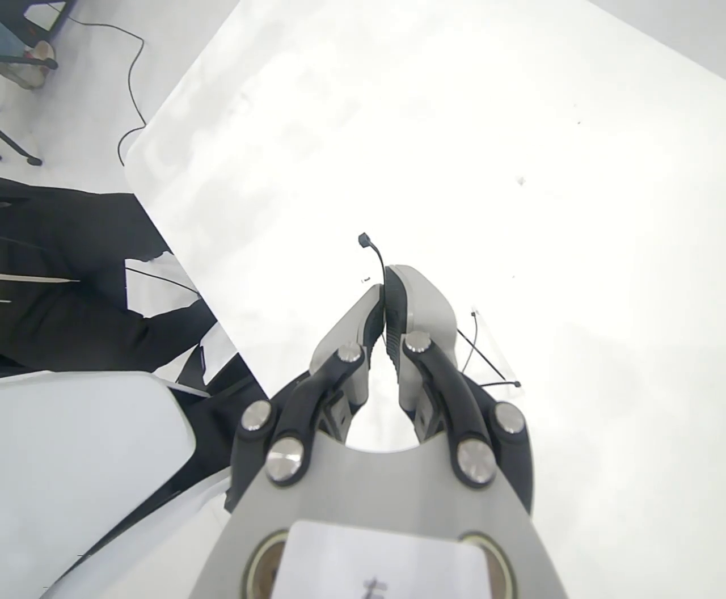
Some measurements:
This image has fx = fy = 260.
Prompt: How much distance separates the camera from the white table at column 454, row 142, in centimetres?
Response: 30.3cm.

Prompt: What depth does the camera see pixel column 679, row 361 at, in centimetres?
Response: Maybe 23.6cm.

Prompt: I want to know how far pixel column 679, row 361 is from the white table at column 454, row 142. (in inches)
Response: It comes to 12.4in.

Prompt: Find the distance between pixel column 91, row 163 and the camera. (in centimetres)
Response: I'd estimate 147.8cm.

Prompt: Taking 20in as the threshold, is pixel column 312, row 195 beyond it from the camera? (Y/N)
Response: N

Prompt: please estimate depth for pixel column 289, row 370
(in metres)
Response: About 0.337m.

